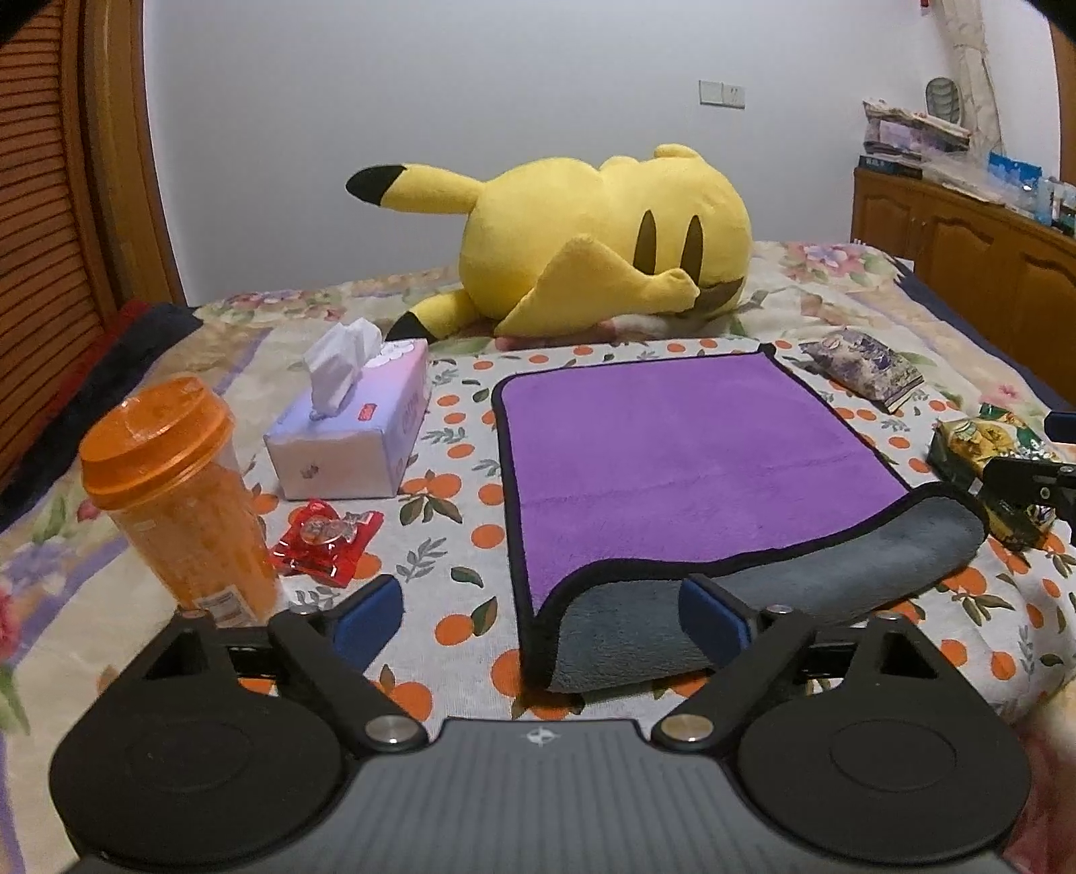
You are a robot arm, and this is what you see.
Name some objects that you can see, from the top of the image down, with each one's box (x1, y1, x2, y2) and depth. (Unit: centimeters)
1. light switch: [699, 80, 724, 106]; 128.1 cm
2. yellow pikachu plush toy: [347, 145, 752, 342]; 53.2 cm
3. tissue box: [264, 340, 430, 500]; 31.4 cm
4. purple mat: [495, 352, 908, 612]; 35.1 cm
5. orange lidded plastic jar: [79, 376, 278, 627]; 16.0 cm
6. red snack packet: [270, 500, 384, 588]; 28.0 cm

